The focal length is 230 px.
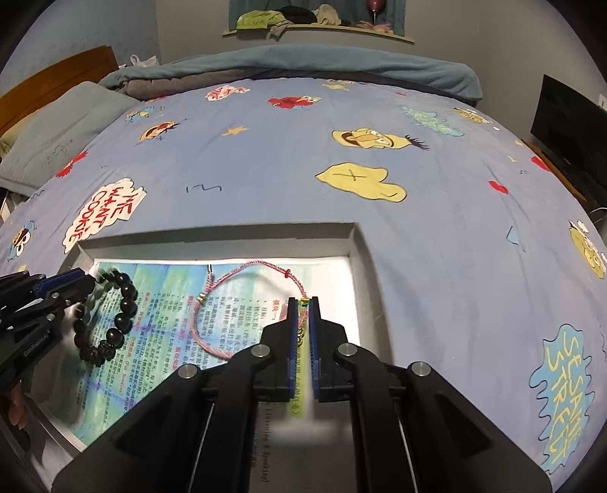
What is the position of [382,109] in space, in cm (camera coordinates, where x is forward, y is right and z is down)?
(44.6, 19.0, -32.1)

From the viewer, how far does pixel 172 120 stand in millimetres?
475

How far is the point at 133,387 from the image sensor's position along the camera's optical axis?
0.11 metres

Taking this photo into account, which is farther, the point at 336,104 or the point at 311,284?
the point at 336,104

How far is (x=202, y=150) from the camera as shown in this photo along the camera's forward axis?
33.3 centimetres

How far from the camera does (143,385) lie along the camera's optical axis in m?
0.11

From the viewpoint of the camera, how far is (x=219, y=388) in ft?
0.20

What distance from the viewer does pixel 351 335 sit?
135mm

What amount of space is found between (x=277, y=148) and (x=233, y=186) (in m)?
0.10

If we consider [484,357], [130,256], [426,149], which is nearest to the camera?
[484,357]

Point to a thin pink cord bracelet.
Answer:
[243, 271]

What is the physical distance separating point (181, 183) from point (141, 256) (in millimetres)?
129

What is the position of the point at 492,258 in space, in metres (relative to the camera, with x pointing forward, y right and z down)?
(0.168, 0.184, 0.009)

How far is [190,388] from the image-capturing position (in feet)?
0.19

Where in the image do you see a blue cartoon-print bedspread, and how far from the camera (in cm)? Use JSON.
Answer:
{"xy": [304, 159], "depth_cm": 28.5}

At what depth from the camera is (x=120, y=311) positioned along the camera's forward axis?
0.499ft

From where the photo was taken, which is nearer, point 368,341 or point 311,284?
point 368,341

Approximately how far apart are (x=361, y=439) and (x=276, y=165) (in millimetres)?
282

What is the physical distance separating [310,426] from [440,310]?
0.12 meters
